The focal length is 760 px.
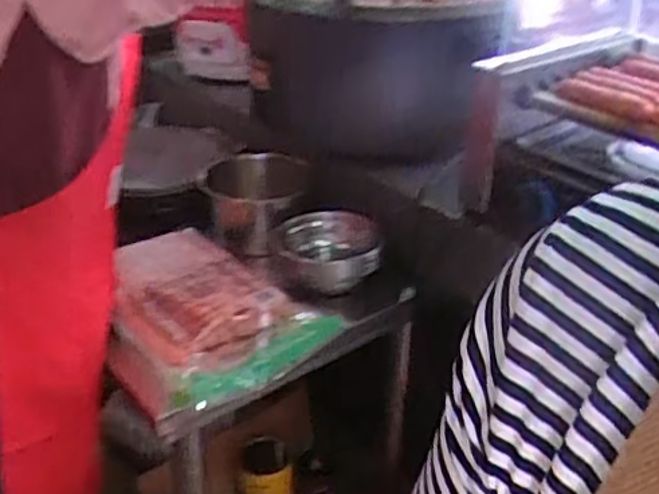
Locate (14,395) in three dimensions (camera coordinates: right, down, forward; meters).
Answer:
(-0.366, 0.172, 0.878)

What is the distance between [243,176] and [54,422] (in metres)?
0.56

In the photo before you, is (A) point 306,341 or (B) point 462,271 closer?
(A) point 306,341

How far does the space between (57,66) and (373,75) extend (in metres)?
0.49

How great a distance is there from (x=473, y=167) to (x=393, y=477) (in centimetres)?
71.0

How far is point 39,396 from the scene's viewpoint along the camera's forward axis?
0.90 meters

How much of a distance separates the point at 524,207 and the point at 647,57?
27.7 cm

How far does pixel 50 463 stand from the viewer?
0.92 m

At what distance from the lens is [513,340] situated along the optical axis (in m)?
0.26

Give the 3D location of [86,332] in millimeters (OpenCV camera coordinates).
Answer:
(-302, 106, 940)

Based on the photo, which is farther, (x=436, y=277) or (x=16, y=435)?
(x=436, y=277)

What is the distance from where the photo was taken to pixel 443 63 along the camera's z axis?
3.869 feet

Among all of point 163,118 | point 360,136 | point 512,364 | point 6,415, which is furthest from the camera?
point 163,118

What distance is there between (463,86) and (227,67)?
52.1 centimetres

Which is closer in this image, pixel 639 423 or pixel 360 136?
pixel 639 423

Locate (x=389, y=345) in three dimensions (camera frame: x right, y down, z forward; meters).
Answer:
(0.109, 0.179, 1.370)

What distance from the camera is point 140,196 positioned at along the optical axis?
1212 millimetres

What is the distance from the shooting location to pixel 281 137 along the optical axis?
48.33 inches

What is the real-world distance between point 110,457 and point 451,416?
112.1 centimetres

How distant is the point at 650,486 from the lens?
219 millimetres

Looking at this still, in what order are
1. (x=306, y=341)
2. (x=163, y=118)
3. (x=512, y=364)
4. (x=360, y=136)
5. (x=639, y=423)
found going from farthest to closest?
(x=163, y=118), (x=360, y=136), (x=306, y=341), (x=512, y=364), (x=639, y=423)

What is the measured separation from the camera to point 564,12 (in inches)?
43.79

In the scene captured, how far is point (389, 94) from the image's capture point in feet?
3.89
